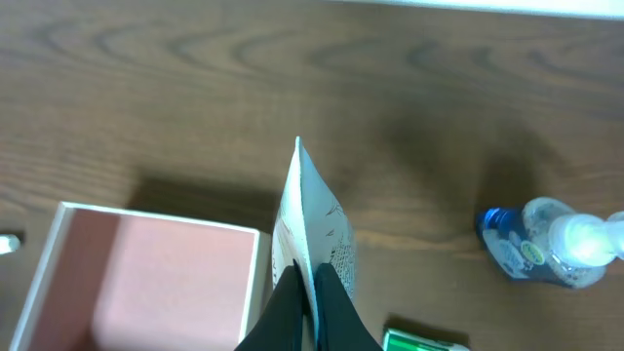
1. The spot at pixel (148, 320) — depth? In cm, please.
35.3 centimeters
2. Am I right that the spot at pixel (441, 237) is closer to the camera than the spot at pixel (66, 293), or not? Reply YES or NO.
NO
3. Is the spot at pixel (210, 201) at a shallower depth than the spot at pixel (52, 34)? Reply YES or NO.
YES
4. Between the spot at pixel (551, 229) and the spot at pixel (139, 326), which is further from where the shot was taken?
the spot at pixel (139, 326)
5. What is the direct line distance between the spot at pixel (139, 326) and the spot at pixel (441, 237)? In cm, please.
36.0 centimeters
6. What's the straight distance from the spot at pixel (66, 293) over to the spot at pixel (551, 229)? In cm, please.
45.2 centimeters
